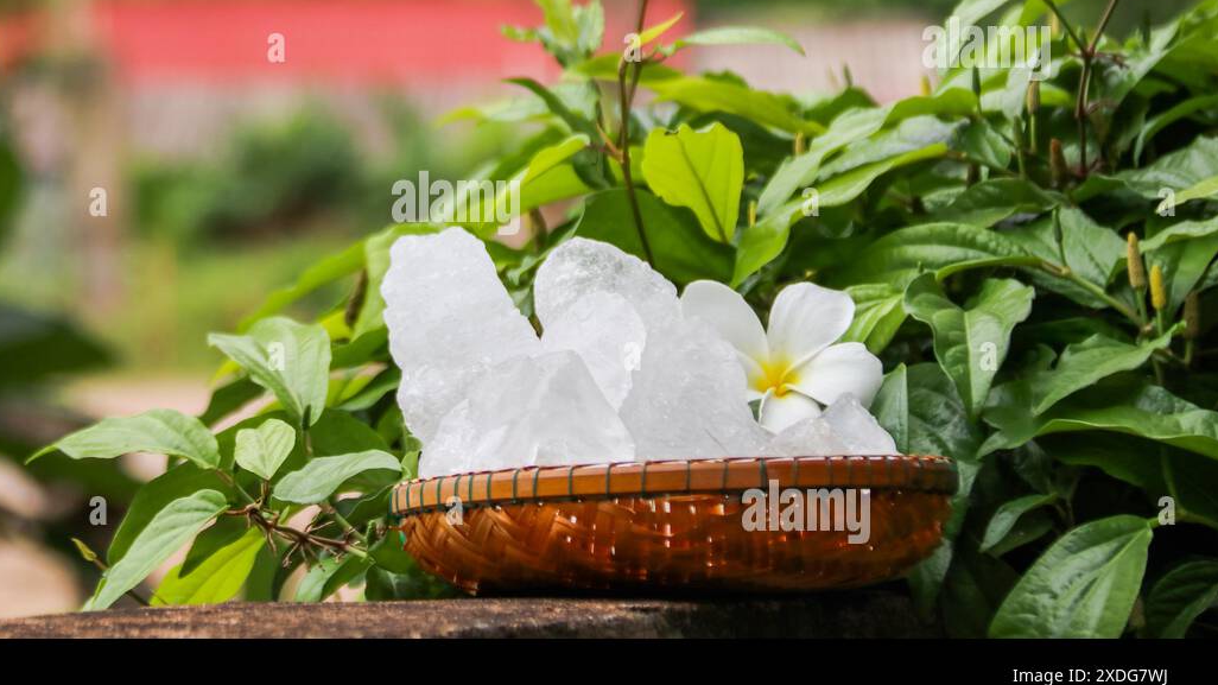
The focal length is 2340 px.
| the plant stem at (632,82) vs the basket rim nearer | The basket rim. |
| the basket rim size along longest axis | 21.0 cm. |
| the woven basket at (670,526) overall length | 20.7 cm. |
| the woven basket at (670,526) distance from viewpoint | 88.1 cm. |
